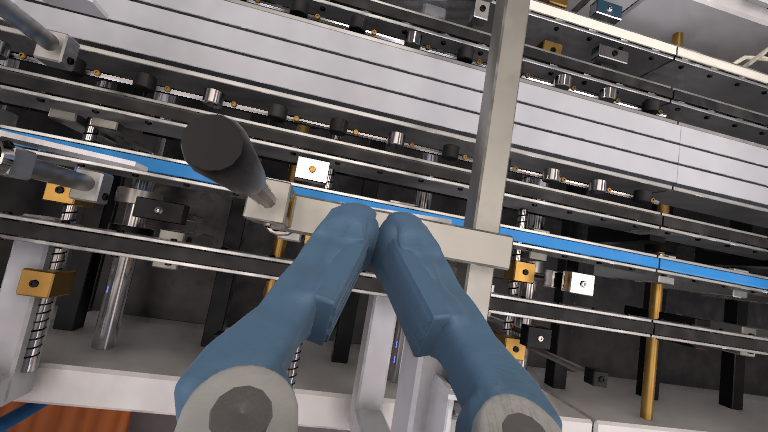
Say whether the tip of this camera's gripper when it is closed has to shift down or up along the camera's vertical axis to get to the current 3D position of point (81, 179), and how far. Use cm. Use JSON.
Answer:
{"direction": "up", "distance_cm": 4.9}

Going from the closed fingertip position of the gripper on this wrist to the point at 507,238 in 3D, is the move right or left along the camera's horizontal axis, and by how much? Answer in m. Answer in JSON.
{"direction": "right", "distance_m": 0.117}

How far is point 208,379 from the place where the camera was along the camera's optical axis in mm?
61

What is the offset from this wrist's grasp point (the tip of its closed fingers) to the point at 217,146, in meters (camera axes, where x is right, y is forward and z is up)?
(-0.045, -0.015, 0.026)

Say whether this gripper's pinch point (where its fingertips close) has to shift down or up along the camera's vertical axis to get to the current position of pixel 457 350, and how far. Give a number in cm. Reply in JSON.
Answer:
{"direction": "down", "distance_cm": 2.6}

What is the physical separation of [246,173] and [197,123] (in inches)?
0.87

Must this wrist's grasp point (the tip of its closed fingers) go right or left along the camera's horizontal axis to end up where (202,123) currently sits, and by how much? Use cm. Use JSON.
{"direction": "left", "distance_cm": 4.9}

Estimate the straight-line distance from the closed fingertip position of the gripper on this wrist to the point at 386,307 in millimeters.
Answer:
565

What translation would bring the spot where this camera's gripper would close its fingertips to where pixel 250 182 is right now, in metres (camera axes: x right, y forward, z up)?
(-0.046, 0.014, 0.018)

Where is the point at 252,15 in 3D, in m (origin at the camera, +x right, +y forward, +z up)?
(-0.207, 0.582, 0.316)

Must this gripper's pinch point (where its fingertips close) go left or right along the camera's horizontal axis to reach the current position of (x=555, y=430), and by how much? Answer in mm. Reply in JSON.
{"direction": "right", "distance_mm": 36}

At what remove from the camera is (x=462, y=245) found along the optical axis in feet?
1.084

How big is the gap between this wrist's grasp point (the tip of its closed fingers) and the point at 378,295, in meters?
0.505

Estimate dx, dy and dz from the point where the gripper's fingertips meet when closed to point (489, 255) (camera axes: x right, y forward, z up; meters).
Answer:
(0.099, 0.212, -0.030)

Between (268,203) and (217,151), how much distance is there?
0.114m

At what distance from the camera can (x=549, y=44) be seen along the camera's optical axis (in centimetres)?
76.3

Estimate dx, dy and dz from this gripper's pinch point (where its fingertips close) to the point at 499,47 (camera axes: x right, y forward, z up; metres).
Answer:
(0.122, 0.256, 0.179)

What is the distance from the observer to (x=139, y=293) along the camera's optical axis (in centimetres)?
101.1

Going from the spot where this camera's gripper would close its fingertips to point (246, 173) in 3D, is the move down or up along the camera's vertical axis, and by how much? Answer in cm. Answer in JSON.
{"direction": "up", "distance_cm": 2.0}
